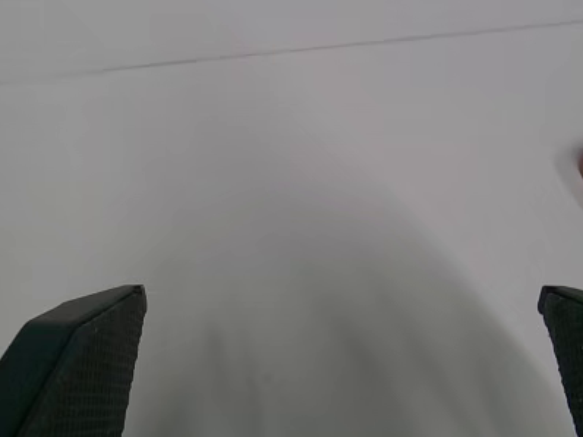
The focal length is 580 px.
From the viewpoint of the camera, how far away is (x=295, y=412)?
0.508 ft

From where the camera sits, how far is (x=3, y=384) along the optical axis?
0.064 meters

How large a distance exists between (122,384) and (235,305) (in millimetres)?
89

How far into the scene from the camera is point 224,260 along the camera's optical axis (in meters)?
0.188

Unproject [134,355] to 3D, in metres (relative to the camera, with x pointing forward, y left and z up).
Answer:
(0.097, 0.027, -0.023)

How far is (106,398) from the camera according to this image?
0.265ft

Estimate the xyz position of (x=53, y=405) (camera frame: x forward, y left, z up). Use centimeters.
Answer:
(6.4, 2.7, -2.1)

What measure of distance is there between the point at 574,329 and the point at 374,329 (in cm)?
8.5

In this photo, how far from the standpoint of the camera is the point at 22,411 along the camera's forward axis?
60 millimetres

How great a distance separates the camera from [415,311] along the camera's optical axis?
0.176m

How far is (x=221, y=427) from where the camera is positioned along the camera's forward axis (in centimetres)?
15.2

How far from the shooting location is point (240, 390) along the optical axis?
0.159 m

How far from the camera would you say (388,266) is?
0.188 metres

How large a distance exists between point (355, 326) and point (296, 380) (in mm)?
25

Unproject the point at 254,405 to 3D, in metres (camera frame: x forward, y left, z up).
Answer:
(0.157, 0.010, -0.052)
